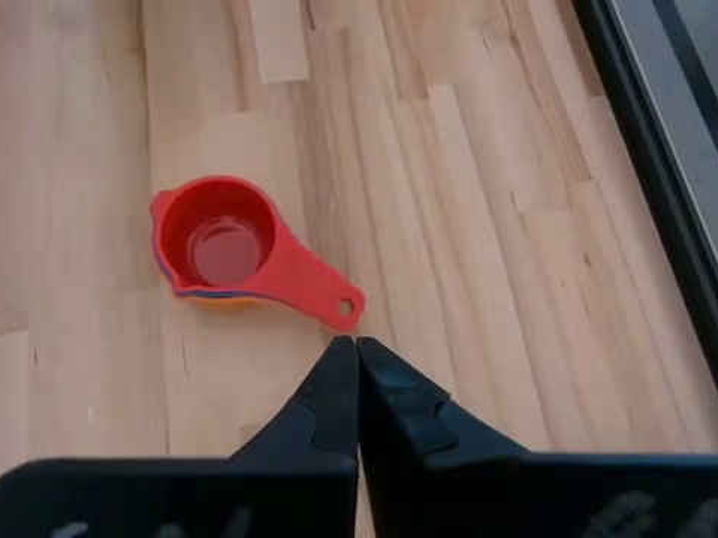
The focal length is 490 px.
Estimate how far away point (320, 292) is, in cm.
31.2
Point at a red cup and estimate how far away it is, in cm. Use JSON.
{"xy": [234, 256], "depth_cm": 35.0}
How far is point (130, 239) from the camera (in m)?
0.358
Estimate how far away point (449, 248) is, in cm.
36.6
